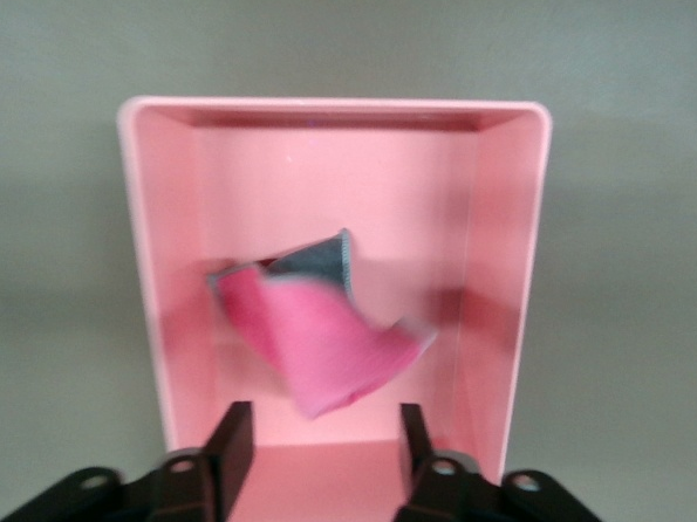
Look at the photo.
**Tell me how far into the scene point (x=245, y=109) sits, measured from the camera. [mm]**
274 mm

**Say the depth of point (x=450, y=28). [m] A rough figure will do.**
0.33 m

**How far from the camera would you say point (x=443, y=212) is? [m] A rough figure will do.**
0.38 m

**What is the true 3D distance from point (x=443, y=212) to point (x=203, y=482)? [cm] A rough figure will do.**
30 cm

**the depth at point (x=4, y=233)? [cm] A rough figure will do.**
36 cm

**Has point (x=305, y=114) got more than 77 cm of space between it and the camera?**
no

